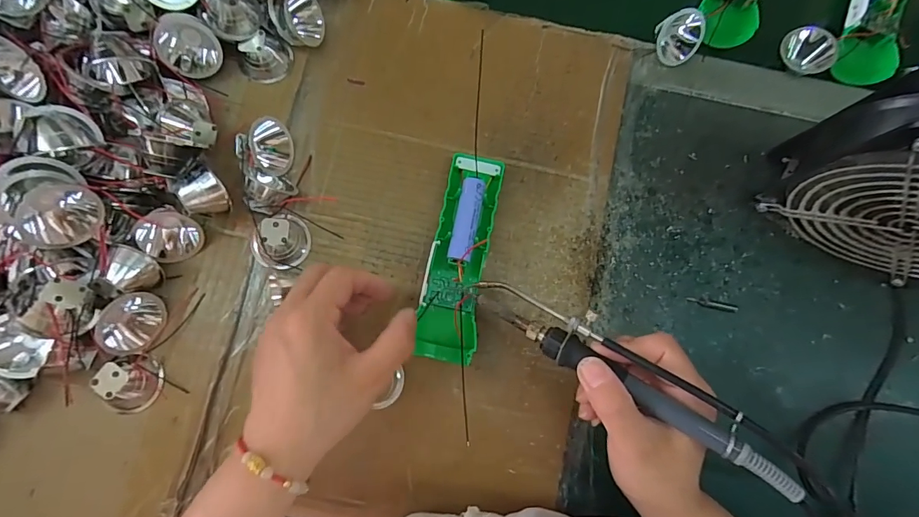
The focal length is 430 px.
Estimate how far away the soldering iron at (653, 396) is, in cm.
25.5
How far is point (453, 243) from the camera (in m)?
0.312
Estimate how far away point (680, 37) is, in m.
0.352
